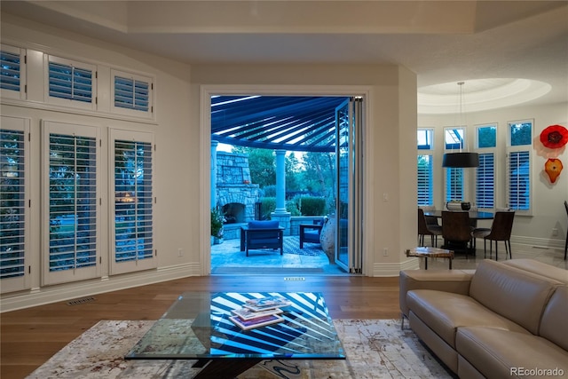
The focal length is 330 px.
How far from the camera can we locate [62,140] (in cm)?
392

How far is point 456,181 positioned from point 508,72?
3.61 metres

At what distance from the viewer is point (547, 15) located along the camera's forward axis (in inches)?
143

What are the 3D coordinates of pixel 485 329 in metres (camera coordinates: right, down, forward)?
(1.25, 0.87, 2.05)

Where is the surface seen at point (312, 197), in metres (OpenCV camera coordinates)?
(1.30, 0.36, 14.90)

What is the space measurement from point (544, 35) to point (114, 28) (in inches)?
206

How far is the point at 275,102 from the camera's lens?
622 cm

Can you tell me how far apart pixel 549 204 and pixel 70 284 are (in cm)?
899

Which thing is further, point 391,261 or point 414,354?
point 391,261

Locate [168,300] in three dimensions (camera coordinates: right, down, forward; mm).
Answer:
(-1372, 1314, 3902)

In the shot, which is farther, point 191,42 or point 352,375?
point 191,42

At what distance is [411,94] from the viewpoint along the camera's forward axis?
16.9 feet

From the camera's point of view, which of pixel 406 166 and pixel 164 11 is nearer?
pixel 164 11

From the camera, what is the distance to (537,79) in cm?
559

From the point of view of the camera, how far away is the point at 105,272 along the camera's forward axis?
4242 millimetres

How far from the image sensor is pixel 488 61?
4773 millimetres

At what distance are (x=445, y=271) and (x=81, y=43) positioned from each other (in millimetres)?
4884

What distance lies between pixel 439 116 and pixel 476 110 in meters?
0.80

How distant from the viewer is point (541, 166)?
7238mm

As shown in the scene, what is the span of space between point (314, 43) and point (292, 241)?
21.0ft

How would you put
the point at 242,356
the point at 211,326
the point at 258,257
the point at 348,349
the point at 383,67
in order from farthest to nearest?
the point at 258,257, the point at 383,67, the point at 348,349, the point at 211,326, the point at 242,356

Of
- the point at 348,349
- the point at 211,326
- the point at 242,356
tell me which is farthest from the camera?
the point at 348,349

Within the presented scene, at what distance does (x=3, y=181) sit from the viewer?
354cm
